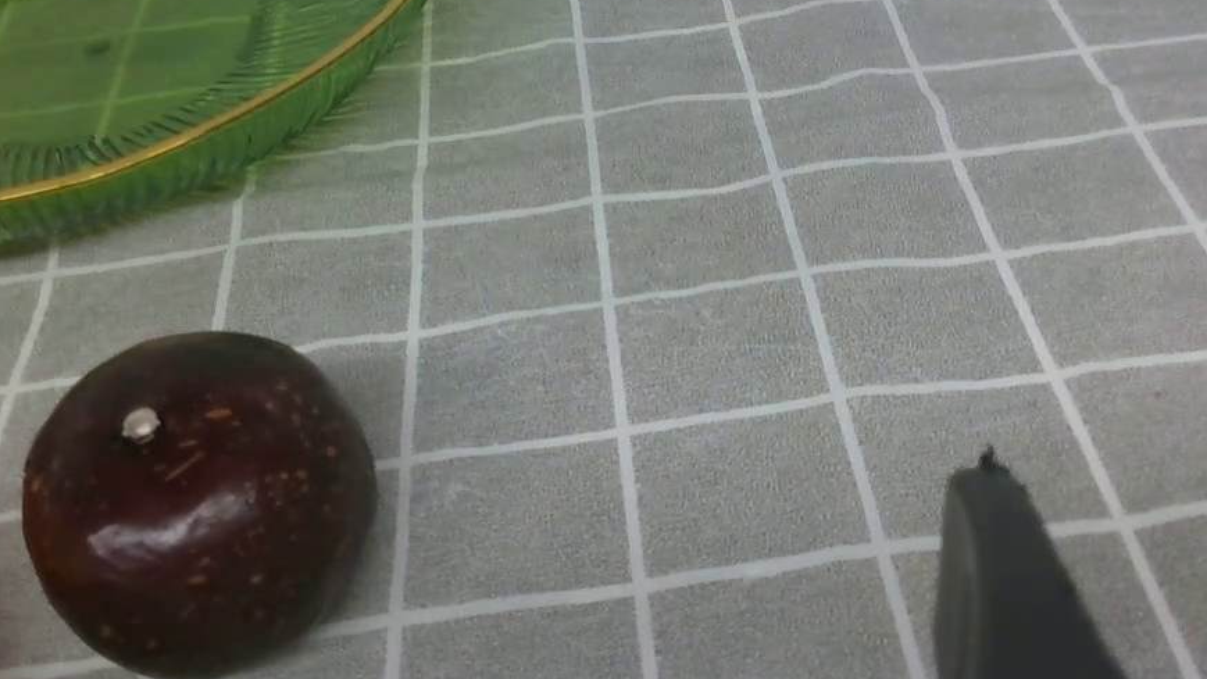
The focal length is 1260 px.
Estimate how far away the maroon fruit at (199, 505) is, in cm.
23.9
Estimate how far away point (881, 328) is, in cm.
29.9
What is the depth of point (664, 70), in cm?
38.6
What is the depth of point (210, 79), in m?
0.404
